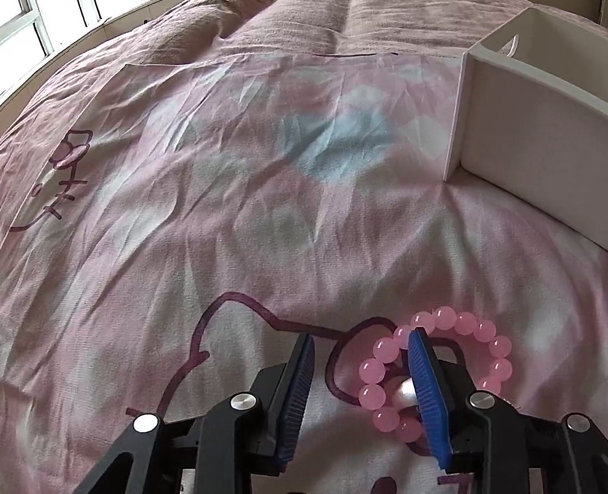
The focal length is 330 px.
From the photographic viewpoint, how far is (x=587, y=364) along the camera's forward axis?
0.125 m

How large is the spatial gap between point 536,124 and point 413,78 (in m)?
0.165

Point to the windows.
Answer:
[32,16]

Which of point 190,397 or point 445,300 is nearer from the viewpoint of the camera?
point 190,397

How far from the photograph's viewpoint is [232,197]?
20.1cm

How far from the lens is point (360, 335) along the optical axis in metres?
0.149

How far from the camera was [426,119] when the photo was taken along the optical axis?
236 mm

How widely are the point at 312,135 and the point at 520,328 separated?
0.625 ft

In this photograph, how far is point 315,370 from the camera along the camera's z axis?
0.462 feet

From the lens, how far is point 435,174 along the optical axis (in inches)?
8.31

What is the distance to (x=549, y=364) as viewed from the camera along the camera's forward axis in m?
0.131

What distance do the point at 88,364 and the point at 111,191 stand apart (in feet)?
0.438

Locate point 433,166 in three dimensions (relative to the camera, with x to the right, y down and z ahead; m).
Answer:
(0.089, -0.057, 0.214)

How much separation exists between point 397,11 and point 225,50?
0.313 m

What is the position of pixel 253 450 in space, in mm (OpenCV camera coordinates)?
(-13, 47, 66)

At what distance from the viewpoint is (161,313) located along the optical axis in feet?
0.519

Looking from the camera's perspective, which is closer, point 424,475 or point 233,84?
point 424,475

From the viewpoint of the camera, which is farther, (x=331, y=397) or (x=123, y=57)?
(x=123, y=57)
